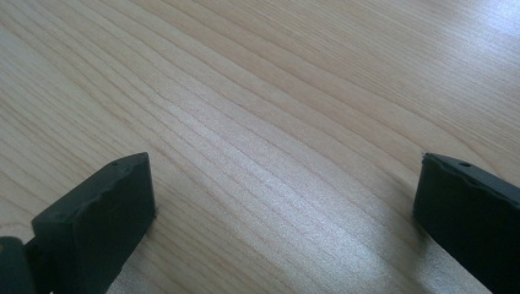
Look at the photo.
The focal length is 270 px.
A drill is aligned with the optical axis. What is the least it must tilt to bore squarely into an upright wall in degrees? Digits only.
64

